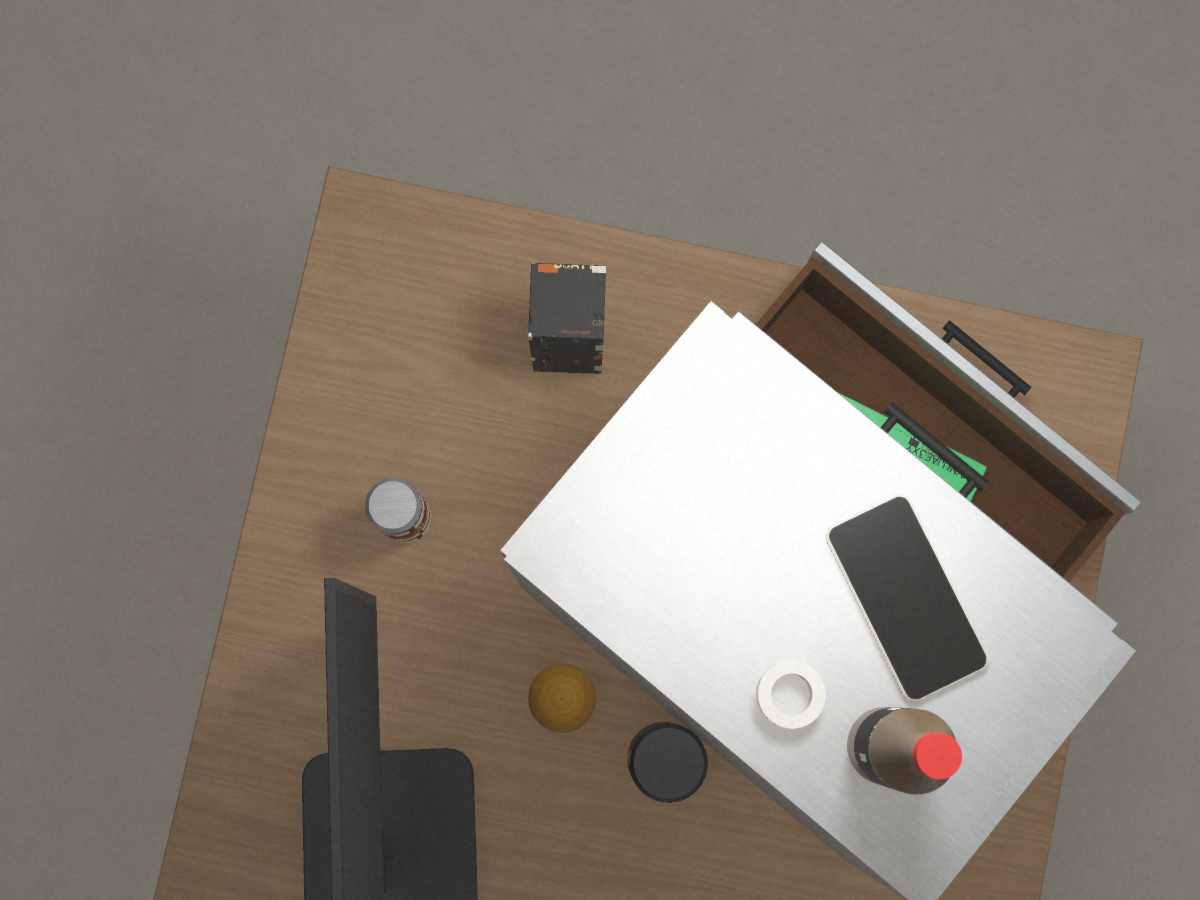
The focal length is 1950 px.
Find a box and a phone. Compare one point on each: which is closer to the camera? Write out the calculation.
Box: at (567, 317), depth ≈ 179.7 cm
Phone: at (907, 598), depth ≈ 152.1 cm
Comparison: 152.1 < 179.7
Answer: phone
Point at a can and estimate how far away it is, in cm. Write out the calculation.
Pixel: (667, 762)
Edges: (627, 762), (707, 762)
Apparent span = 707 − 627 = 80 px
True span ≈ 7.5 cm
Depth = focal length × true span ÷ apparent span = 1950 × 7.5 ÷ 80 = 182.8 cm
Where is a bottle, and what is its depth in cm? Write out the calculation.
Pixel: (904, 749)
Edges: (901, 791), (907, 708)
Apparent span = √((907 − 901)² + (791 − 708)²) = 83 px
True span ≈ 5.7 cm
Depth = focal length × true span ÷ apparent span = 1950 × 5.7 ÷ 83 = 133.9 cm
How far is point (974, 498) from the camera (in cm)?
196.6
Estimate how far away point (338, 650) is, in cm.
154.5
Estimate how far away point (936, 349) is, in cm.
185.9
